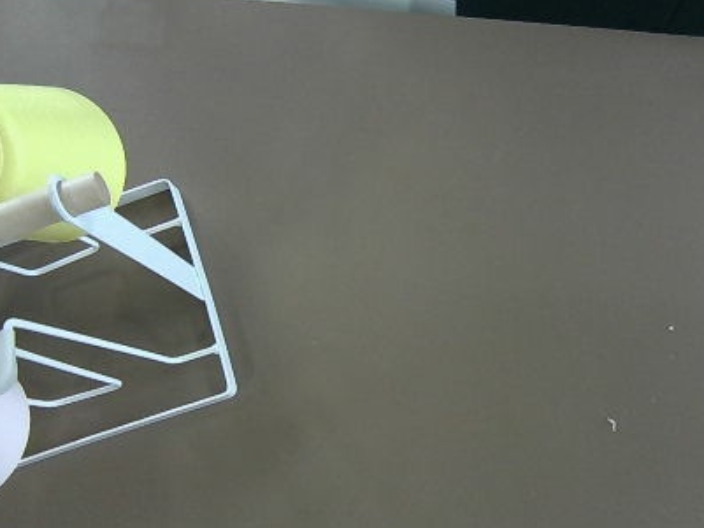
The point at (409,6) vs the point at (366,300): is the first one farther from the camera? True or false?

True

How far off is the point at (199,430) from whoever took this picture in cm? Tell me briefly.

Somewhere near 46.1 cm.

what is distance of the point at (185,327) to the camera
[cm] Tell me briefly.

Approximately 47.4 cm.

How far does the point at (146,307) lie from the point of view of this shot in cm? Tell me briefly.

Estimated at 47.9 cm.

